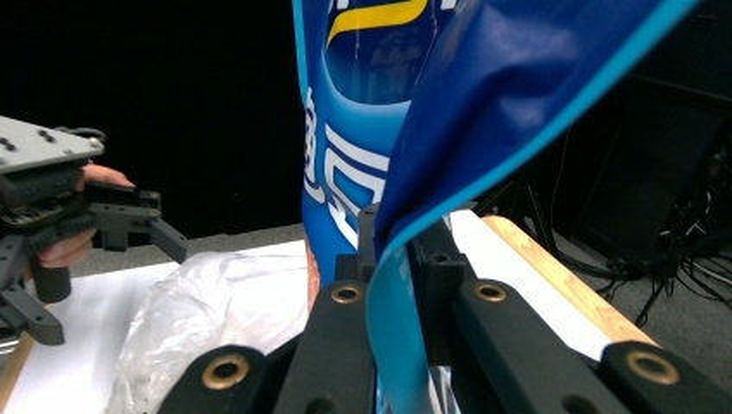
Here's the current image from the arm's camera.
Q: which one is more distant point x=107, y=276 or point x=157, y=235
A: point x=107, y=276
Q: What's the camera's distance to point x=432, y=321 in cm?
A: 7.7
Q: Between point x=513, y=321 and point x=52, y=138, which is at greater depth?
A: point x=52, y=138
Q: What's the distance to point x=484, y=240 from the camera position in cm?
A: 48.7
Q: the camera and point x=123, y=180 less than 47 centimeters apart? Return a boolean.
A: true
